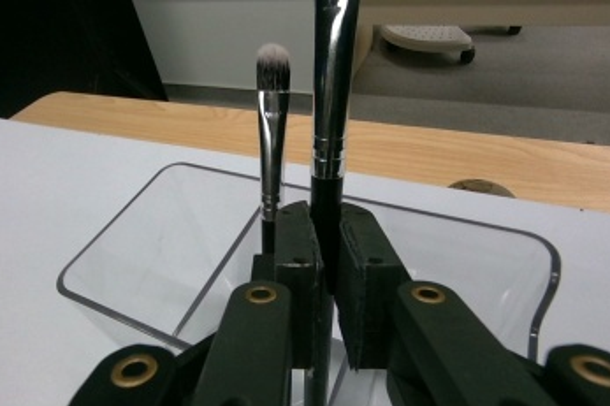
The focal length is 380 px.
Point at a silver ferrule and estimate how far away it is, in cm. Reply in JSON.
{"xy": [271, 99], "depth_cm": 11.4}
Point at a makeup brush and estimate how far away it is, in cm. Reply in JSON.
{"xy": [273, 65], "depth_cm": 11.1}
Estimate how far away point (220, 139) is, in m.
0.37
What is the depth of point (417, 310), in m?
0.07
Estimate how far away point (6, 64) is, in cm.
113.5
